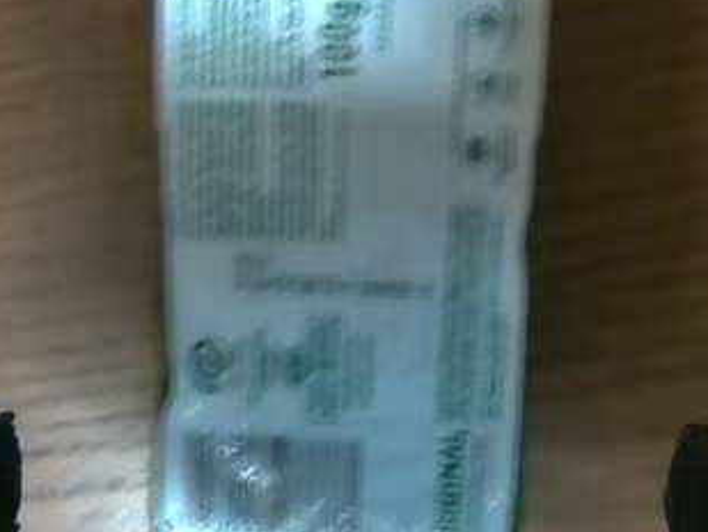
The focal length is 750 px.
Estimate how far from the lens point (530, 448) is. Reply in plain English. Answer: Around 13.8 cm.
Of the two, point (535, 514) and point (431, 274), which is closest to the camera? Reply in plain English. Answer: That would be point (431, 274).
Could you tell me how far apart point (431, 274) and point (530, 448) really are? Reply in plain English. Answer: It's about 5.1 cm.
How far is point (216, 163) from where the picture was taken? Reply in plain English. Answer: Close to 10.2 cm.
